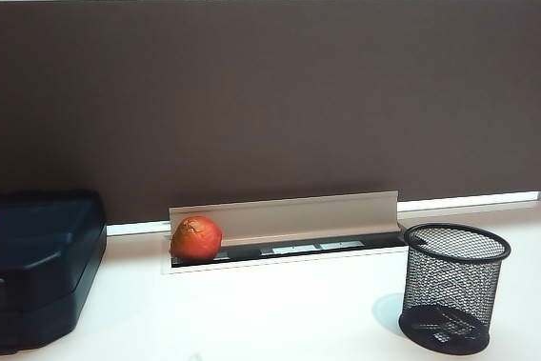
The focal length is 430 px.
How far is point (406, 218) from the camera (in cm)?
74.3
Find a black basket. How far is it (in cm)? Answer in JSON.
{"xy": [455, 259], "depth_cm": 37.3}
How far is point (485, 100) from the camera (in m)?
0.702
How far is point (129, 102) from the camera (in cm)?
61.8
